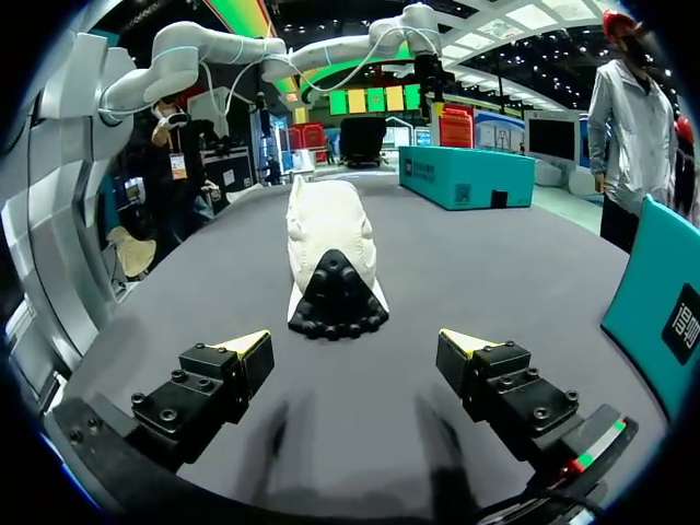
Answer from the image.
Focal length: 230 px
Q: Which sits closer to the camera, the surface at x=471, y=251 or the surface at x=310, y=112, in this frame? Return JSON.
A: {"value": "surface at x=471, y=251"}
Q: Please tell me whether the surface at x=238, y=323 or the surface at x=499, y=268 is farther from the camera. Return JSON.
A: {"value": "surface at x=499, y=268"}
Q: how far away is the surface at x=551, y=304 from the surface at x=499, y=268
In millimeters, please. Roughly is fine. Return JSON.
A: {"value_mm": 92}
Q: The surface at x=238, y=323 is how far from the surface at x=471, y=251 in millimeters? Roughly is fine. Return JSON.
A: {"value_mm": 315}
Q: From the camera, how far is the surface at x=551, y=304 in millimeters? Roughly is fine. Return JSON.
A: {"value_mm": 183}
Q: Depth estimate for the surface at x=464, y=330, please. In millimeters, please. Roughly is fine. Return JSON.
A: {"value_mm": 178}
